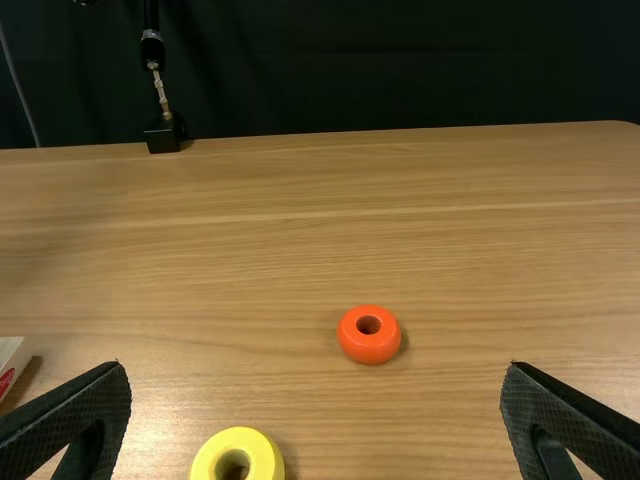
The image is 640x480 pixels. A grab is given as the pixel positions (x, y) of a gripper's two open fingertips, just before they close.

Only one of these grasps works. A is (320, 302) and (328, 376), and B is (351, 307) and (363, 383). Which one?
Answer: B

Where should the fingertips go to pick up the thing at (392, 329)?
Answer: [[323, 337], [414, 344]]

